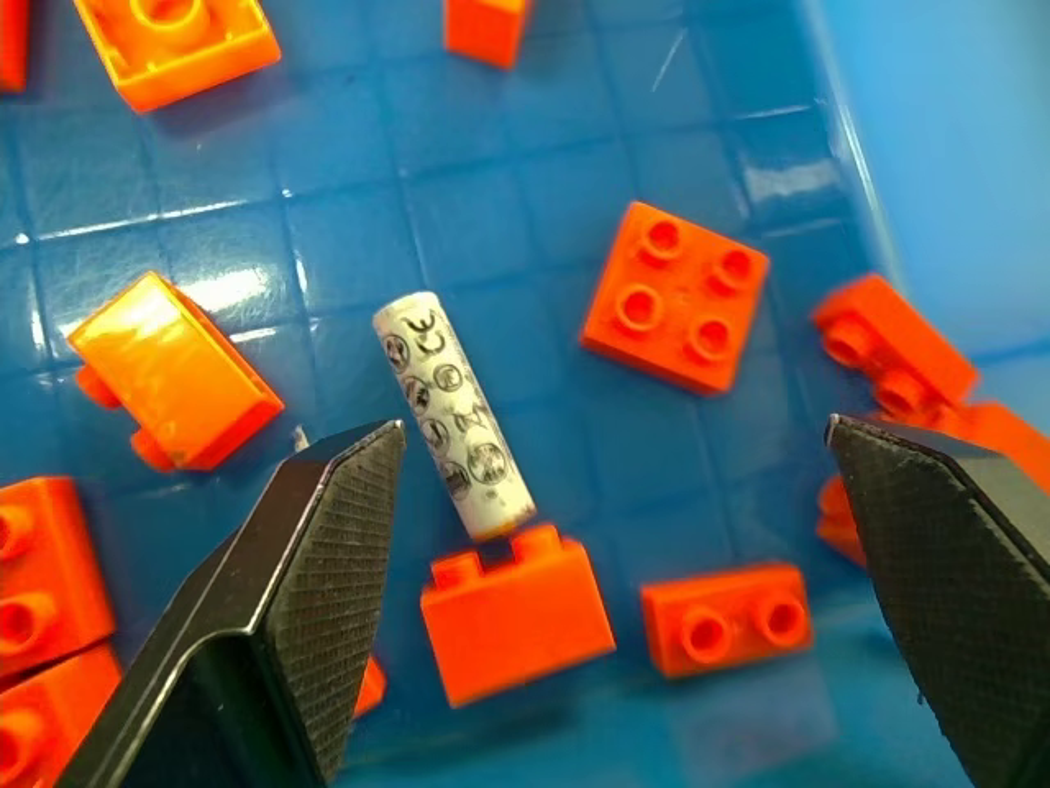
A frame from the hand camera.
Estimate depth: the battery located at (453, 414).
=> Roughly 13 cm
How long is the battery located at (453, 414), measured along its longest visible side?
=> Roughly 5 cm
